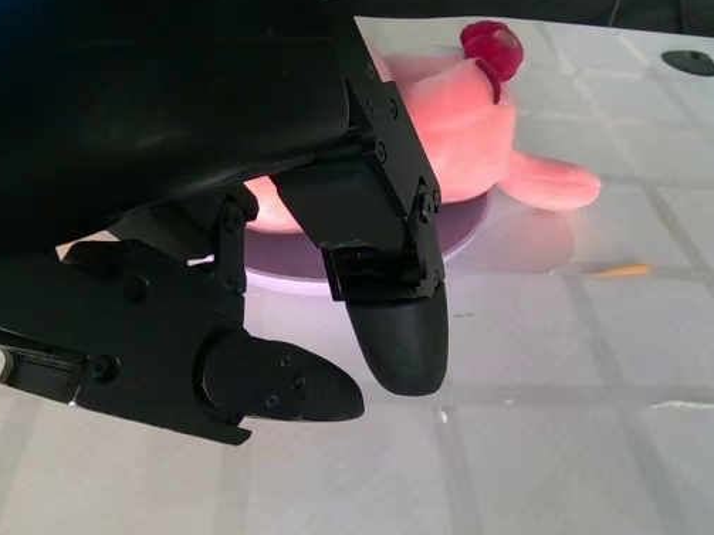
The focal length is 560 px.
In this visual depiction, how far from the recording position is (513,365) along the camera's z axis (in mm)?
270

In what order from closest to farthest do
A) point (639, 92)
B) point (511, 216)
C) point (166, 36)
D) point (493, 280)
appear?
point (166, 36) < point (493, 280) < point (511, 216) < point (639, 92)

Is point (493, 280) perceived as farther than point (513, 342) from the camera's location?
Yes

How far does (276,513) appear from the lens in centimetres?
20.6

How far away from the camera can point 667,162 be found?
43.2 cm

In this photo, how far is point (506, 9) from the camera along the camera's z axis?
2.760 feet

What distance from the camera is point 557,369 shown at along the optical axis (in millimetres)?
272

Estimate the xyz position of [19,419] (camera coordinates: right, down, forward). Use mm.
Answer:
(-135, 61, 221)

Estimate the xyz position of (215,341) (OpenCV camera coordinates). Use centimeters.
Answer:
(-2.6, 1.4, 10.5)

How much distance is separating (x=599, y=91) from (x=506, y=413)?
375mm

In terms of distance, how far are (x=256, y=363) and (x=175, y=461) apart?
5.12 inches

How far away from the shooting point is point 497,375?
265 millimetres

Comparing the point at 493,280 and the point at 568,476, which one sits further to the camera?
the point at 493,280

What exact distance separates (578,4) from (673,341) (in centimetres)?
71.8

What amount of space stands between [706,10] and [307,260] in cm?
86.6

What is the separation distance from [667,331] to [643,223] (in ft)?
0.319

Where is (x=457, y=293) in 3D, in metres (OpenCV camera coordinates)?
(0.054, 0.014, 0.302)

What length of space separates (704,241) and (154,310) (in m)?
0.375

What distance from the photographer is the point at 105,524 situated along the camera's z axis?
0.196m

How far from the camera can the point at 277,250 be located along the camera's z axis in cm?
28.6

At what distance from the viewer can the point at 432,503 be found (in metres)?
0.216

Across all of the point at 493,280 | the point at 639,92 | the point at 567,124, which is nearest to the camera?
the point at 493,280

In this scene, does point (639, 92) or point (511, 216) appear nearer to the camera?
point (511, 216)
